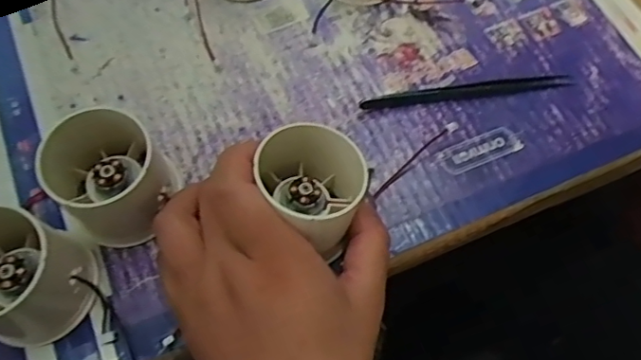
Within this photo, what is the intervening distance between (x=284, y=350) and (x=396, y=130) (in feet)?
0.479

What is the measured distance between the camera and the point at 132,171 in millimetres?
272

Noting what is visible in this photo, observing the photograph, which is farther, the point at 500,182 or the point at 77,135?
the point at 500,182

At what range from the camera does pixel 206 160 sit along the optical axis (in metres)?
0.307

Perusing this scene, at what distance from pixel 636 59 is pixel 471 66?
10.1 cm

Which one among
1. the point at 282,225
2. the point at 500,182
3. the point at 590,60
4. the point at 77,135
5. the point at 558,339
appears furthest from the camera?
the point at 558,339

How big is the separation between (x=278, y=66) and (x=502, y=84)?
0.435 ft

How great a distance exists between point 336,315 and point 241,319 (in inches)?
1.58

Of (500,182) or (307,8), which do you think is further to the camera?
(307,8)

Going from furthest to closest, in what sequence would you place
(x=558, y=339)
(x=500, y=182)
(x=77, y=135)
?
(x=558, y=339) → (x=500, y=182) → (x=77, y=135)

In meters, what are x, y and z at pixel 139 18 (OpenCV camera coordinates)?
(-0.111, -0.099, 0.344)

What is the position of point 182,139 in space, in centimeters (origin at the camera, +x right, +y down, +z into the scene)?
(-7.6, -2.2, 30.9)

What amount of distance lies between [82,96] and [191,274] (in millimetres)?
144

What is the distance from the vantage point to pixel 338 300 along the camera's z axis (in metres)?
0.241

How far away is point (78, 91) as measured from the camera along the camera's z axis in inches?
12.72

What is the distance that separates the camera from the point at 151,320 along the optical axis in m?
0.267

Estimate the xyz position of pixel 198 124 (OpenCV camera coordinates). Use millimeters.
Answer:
(-68, -31, 314)

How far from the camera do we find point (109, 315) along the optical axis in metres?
0.266

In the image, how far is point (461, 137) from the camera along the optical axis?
31.3cm

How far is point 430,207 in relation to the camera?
30.0 centimetres

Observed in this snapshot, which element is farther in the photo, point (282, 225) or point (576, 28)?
point (576, 28)

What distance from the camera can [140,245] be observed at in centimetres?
28.4

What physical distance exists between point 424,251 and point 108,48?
21.9cm
